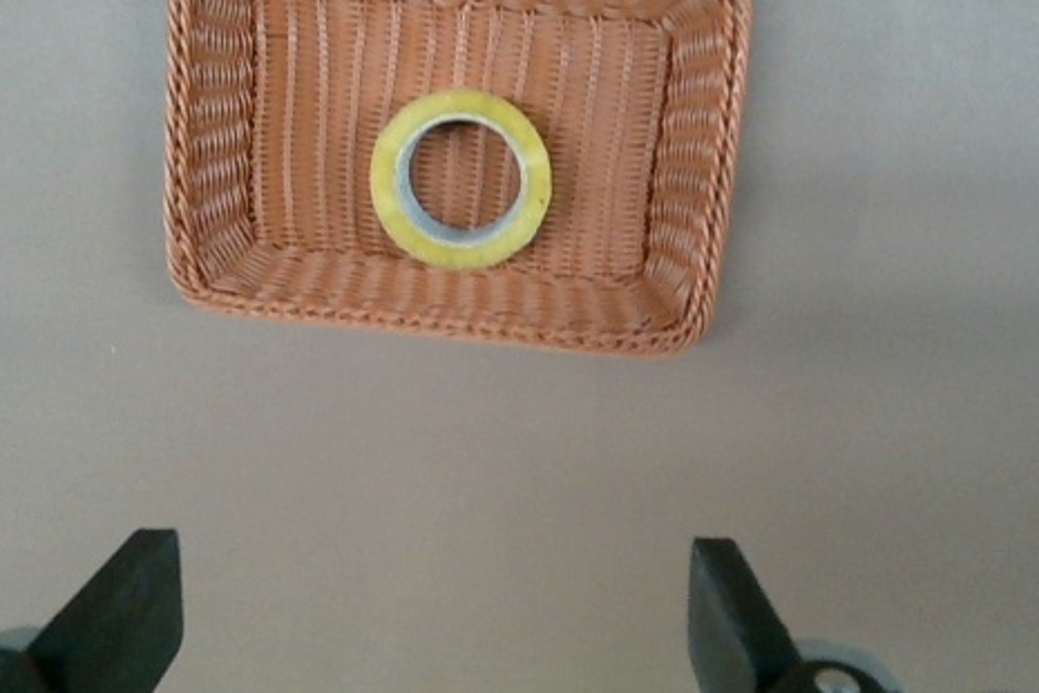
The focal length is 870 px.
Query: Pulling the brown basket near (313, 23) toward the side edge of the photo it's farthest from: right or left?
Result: Right.
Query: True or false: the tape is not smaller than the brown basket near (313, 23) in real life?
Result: False.
